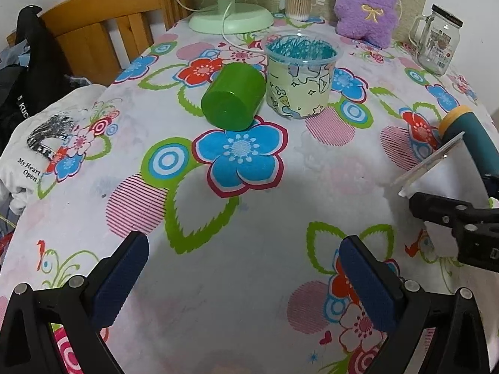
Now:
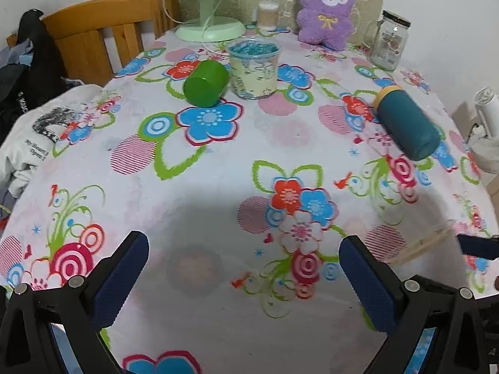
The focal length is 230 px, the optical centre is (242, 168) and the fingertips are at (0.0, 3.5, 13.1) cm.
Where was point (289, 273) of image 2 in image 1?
out of view
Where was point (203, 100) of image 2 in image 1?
[230, 120]
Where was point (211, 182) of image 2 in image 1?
[248, 261]
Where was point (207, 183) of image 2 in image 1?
[242, 263]
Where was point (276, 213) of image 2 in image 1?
[337, 303]
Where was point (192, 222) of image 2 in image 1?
[223, 321]
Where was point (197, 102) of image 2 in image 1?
[222, 123]
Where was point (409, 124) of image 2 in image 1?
[483, 158]
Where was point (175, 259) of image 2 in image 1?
[203, 370]
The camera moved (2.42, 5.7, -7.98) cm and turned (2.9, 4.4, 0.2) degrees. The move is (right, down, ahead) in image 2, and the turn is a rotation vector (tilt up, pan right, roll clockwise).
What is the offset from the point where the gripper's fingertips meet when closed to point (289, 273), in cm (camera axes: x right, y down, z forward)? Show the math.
Match in image 1: out of view, so can't triangulate
Depth ≈ 17.2 cm
Right of the camera ≈ 3.9 cm
Down from the camera ≈ 8.7 cm
Offset = (right, down, depth) - fingertips = (3.9, 8.7, 17.2) - (0.0, 3.5, 13.1) = (3.9, 5.2, 4.1) cm
Between the fingers? no
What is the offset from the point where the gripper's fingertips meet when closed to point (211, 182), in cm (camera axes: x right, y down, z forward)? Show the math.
Match in image 1: (248, 261)
Lens distortion: small
Without the rotation = (248, 261) rotated by (-2.9, -4.4, -0.2) degrees = (231, 275)
Disparity in y = 275 - 182 = 93 px
Pixels from centre = 275 - 168 = 107 px
Depth = (focal length × move down - pixels from centre × move ahead) / disparity = (230 × 5.7 - 107 × (-7.98)) / 93 = (1311 - (-853.86)) / 93 = 2164.86 / 93 = 23.3 cm
Right of the camera = (x - centre x) × depth / focal length = (211 - 242) × 23.3 / 230 = -3.1 cm
Down from the camera = (y - centre y) × depth / focal length = (182 - 168) × 23.3 / 230 = 1.4 cm
Offset = (right, down, depth) - fingertips = (-3.1, 1.4, 23.3) - (0.0, 3.5, 13.1) = (-3.1, -2.1, 10.2) cm
Between the fingers? no
